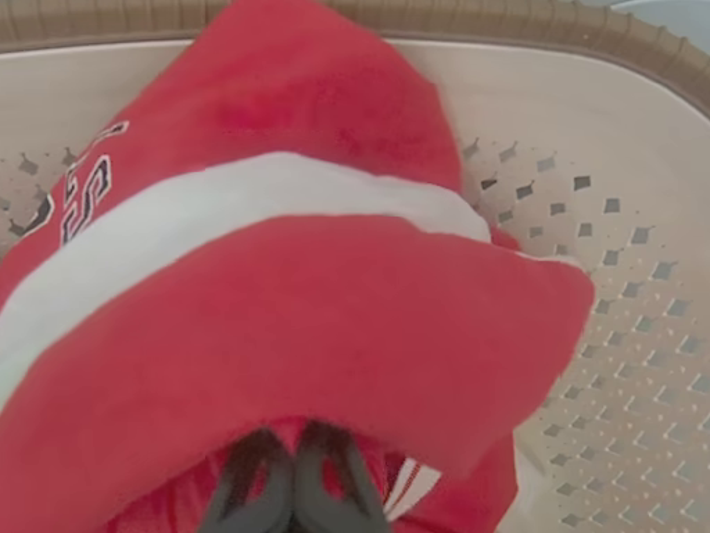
How far does the spot at (124, 45) lie from the point of view of this shot (mm)?
189 mm
Need depth of the spot at (3, 14) from the camera. (Unit: mm)
175 mm
I need to know which is nearer the camera, the spot at (104, 2) or the spot at (558, 225).
the spot at (104, 2)
The spot at (65, 128) — depth (mm)?
197 mm
Depth to the spot at (476, 96), please. (Unit: mm)
202 mm
Depth to the spot at (534, 163), please. (Unit: mm)
207 mm
